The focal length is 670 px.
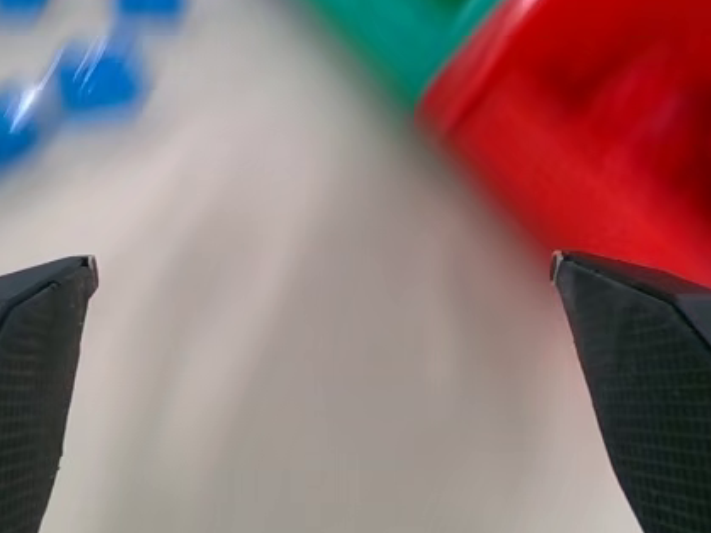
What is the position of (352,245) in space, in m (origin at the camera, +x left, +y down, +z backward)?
(0.001, -0.007, -0.210)

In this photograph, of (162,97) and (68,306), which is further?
(162,97)

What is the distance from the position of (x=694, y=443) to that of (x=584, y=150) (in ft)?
0.427

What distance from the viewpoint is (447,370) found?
18.4 centimetres

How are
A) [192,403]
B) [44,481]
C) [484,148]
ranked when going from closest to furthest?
[44,481] → [192,403] → [484,148]

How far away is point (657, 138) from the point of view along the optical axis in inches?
7.66

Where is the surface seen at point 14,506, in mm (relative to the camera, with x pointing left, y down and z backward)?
(37, 26, -71)

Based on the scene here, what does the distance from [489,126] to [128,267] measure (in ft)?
0.380

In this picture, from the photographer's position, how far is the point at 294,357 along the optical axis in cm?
18.2

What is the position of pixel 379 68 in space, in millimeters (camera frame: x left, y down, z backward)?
(-8, -70, -233)

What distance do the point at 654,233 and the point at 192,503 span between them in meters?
0.129

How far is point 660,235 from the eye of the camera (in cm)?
17.2

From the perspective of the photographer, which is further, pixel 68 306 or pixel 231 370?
pixel 231 370

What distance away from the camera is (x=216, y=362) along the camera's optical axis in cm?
17.8

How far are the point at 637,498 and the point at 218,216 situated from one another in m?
0.156

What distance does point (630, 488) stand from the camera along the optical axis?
8.7 cm

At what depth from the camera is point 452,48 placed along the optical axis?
21.1 centimetres

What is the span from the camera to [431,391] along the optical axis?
17.9 cm

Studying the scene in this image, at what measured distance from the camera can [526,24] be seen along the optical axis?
0.648 ft

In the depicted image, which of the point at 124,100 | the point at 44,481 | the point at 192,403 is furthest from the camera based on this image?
the point at 124,100

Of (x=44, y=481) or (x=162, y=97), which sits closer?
(x=44, y=481)

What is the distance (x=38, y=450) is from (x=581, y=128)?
0.171 metres

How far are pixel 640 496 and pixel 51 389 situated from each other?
0.073 m
